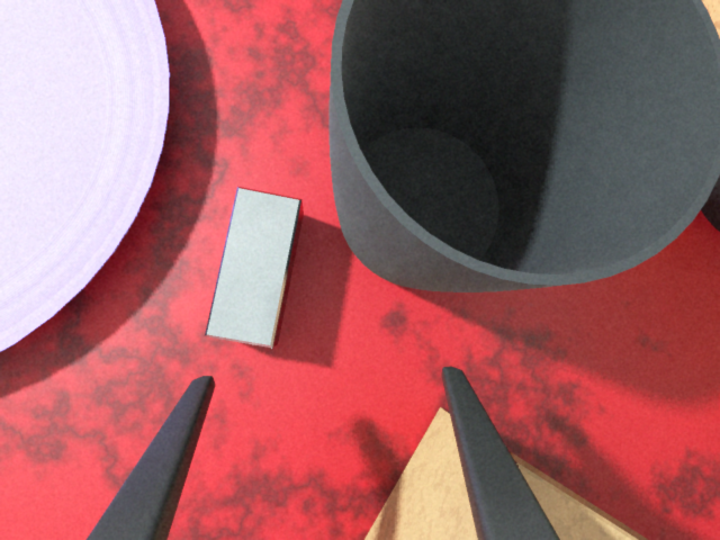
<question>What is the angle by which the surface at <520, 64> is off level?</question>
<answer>87 deg.</answer>
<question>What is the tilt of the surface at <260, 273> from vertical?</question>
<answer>90 deg.</answer>
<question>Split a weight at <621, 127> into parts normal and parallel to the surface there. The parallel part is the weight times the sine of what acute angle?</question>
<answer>88 deg.</answer>
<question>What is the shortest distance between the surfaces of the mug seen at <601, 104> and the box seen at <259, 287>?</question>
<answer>0.011 m.</answer>
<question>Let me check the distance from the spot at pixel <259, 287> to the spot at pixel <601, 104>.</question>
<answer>0.115 m.</answer>
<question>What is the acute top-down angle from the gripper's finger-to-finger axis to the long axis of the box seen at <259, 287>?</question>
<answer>78 deg.</answer>
